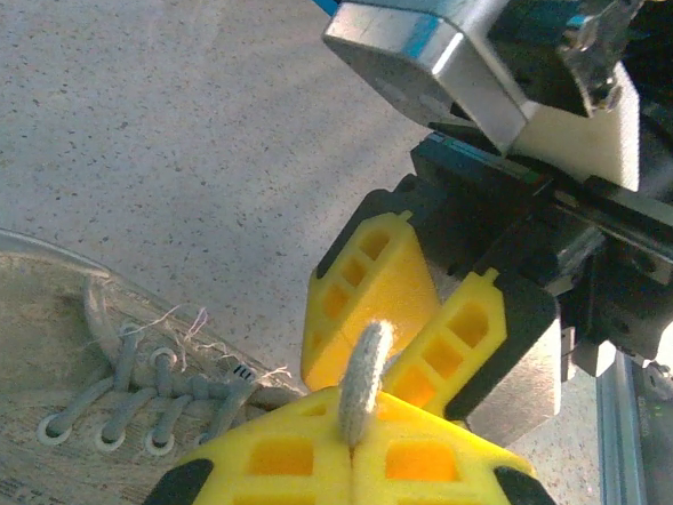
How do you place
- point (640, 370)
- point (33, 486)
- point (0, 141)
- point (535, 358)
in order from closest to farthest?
point (535, 358), point (33, 486), point (0, 141), point (640, 370)

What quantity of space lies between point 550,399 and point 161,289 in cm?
18.8

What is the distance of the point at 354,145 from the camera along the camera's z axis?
16.69 inches

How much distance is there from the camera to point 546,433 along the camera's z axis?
325mm

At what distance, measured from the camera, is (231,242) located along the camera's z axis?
0.276 metres

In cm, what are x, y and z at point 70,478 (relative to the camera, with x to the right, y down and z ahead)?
(-7.8, 6.6, 13.0)

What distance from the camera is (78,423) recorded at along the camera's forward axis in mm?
139

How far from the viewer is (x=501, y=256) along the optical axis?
0.117m

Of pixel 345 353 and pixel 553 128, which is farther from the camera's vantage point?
pixel 345 353

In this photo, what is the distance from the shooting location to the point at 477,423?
0.354 feet

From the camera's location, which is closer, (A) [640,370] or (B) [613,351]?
(B) [613,351]

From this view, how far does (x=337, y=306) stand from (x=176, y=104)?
245 mm

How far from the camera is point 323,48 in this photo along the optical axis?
51.8cm

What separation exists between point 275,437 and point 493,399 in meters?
0.059

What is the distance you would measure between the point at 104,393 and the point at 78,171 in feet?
0.503

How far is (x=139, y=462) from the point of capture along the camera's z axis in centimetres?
13.9

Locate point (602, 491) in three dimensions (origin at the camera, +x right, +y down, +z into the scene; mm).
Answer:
(197, 177, 320)
